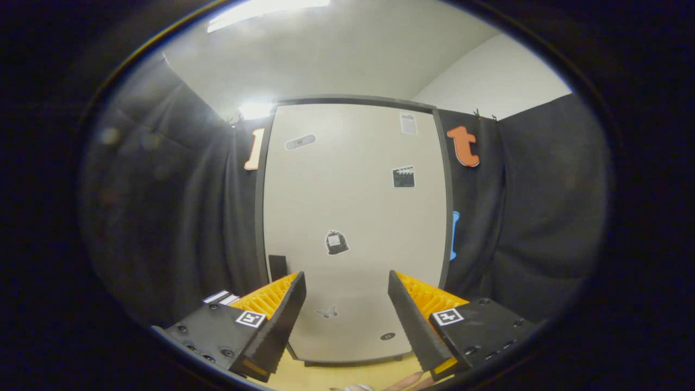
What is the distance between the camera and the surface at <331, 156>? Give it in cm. Roughly 28.6cm.
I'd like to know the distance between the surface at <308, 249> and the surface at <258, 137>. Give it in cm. I'd say 90.2cm.
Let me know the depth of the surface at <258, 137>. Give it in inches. The depth is 33.5in.
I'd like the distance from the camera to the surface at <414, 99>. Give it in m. The surface at <414, 99> sits about 1.678m away.
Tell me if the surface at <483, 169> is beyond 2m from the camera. no
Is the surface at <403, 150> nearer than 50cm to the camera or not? yes
